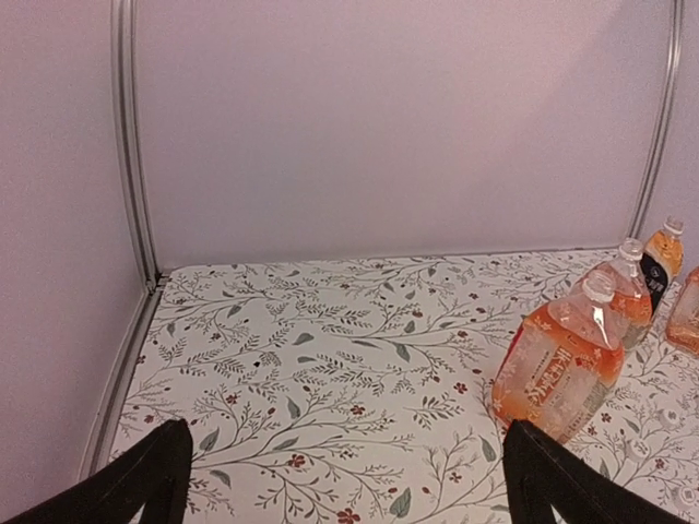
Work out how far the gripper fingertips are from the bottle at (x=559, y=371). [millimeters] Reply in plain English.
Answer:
Right now, the bottle at (x=559, y=371) is 290 millimeters from the gripper tips.
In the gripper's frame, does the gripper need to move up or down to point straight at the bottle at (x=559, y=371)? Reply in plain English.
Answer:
For pointing at the bottle at (x=559, y=371), the required vertical shift in gripper coordinates is down.
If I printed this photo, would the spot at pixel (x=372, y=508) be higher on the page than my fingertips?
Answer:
No.
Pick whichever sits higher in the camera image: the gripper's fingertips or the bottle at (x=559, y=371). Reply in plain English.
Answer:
In the camera image, the bottle at (x=559, y=371) appears higher than the gripper's fingertips.
